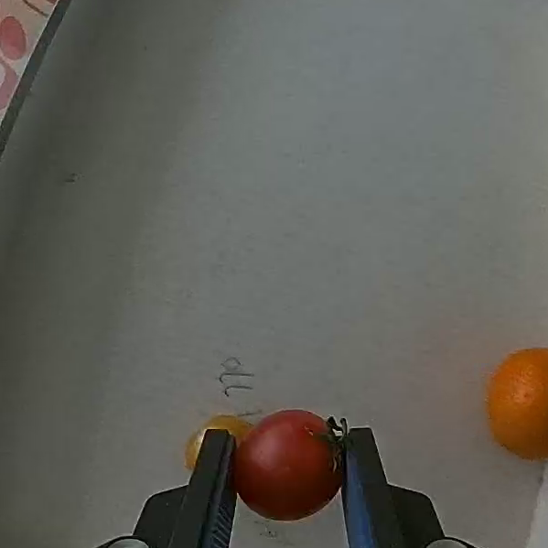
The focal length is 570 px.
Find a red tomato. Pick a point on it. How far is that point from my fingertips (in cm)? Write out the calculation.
Where the fingertips would meet: at (288, 446), depth: about 13.1 cm
Red tomato: at (285, 466), depth: about 11.7 cm
Forward = object depth - fingertip depth = 11.7 - 13.1 = -1.4 cm
Right of the fingertips: about -0.1 cm
Down from the fingertips: about 0.1 cm
Total distance = sqrt(forward^2 + right^2 + down^2) = sqrt((-1.4)^2 + (-0.1)^2 + 0.1^2) = 1.4 cm
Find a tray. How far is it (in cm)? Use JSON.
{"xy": [316, 144], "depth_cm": 19.9}
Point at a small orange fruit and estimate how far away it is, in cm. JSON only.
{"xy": [540, 395], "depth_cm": 16.6}
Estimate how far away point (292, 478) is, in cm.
11.7
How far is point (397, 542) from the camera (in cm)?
8.6
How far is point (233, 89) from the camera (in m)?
0.20
